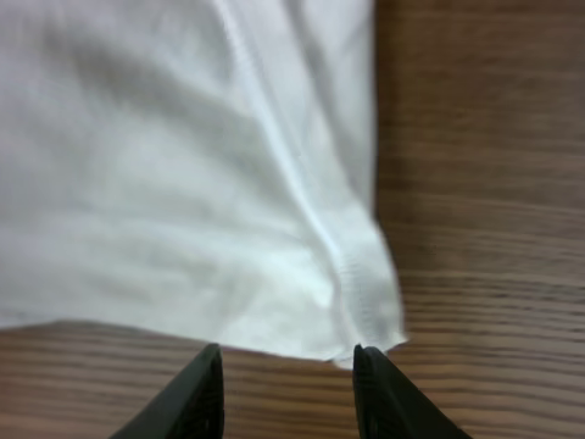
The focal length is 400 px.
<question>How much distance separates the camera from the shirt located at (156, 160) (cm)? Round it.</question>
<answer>16</answer>
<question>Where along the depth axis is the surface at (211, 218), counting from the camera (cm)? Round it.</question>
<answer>17</answer>
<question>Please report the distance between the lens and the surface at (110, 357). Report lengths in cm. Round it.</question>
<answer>20</answer>
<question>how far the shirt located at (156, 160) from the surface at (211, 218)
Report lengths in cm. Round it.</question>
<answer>3</answer>
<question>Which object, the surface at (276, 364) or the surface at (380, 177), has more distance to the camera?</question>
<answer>surface at (276, 364)</answer>
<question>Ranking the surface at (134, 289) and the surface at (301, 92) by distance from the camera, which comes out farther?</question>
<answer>surface at (134, 289)</answer>
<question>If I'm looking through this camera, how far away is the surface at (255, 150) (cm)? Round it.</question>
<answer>16</answer>
